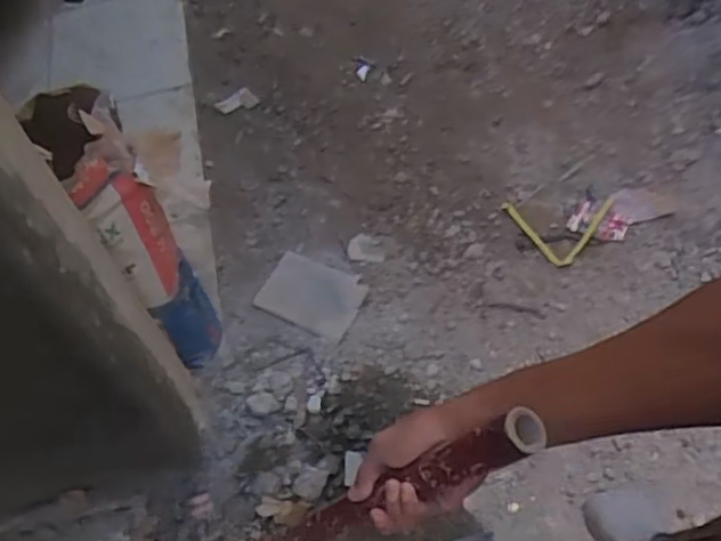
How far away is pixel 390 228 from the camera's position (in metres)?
1.882

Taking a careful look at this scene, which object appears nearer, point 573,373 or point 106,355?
point 573,373

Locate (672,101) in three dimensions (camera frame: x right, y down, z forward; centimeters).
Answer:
(82.9, -45.0, 203.8)

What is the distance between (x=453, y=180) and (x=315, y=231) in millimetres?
379

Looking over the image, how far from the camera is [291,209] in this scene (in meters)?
1.961

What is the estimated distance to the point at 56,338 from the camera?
1063 mm

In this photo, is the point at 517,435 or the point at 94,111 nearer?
the point at 517,435

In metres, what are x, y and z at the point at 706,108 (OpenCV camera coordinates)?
(0.899, -0.419, 1.996)

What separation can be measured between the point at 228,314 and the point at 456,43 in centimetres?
112.2

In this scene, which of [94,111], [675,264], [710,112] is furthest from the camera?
[710,112]

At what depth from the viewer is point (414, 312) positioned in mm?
1726

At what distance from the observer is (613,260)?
1760mm

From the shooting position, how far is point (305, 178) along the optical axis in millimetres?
2027

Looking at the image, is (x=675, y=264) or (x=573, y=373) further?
(x=675, y=264)

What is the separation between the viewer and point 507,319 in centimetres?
169.1

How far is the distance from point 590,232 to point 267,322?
0.805 m

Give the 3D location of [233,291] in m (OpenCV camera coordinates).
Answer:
(-0.319, 0.053, 1.818)

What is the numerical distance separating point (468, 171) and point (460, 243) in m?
0.228

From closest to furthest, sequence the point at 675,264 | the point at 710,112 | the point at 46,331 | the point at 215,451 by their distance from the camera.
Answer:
the point at 46,331, the point at 215,451, the point at 675,264, the point at 710,112

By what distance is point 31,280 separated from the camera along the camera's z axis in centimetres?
93.9

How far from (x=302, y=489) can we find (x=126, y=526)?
0.377m

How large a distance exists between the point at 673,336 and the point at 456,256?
4.341 feet

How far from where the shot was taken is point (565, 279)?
173.6cm
